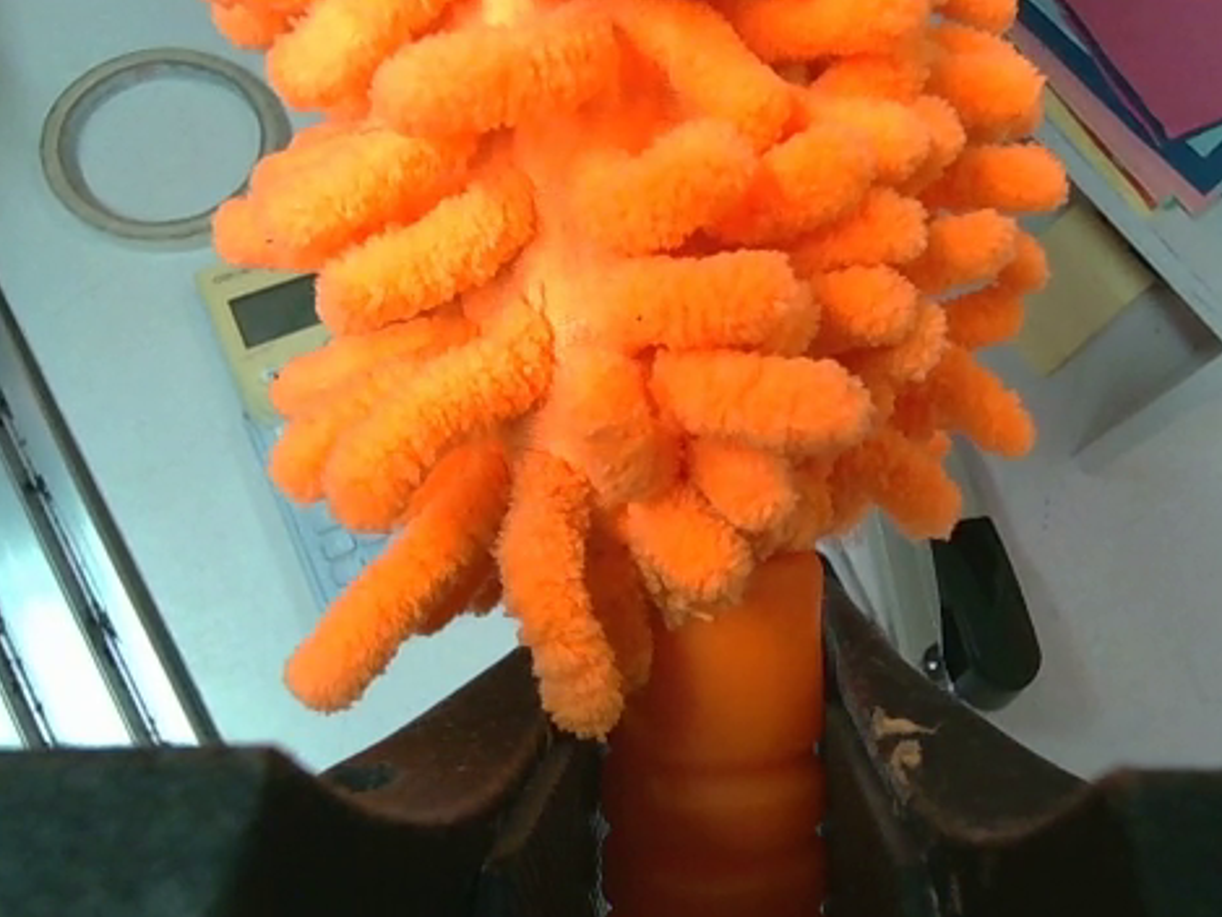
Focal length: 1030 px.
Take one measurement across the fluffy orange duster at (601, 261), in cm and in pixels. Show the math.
True size ~ 7.6 cm
Opposite edges: (318, 300), (1061, 199)
Apparent size = sqrt((1061 - 318)**2 + (300 - 199)**2) = 750 px
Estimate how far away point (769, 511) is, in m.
0.088
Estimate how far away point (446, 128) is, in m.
0.083
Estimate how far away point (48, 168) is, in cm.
41.2
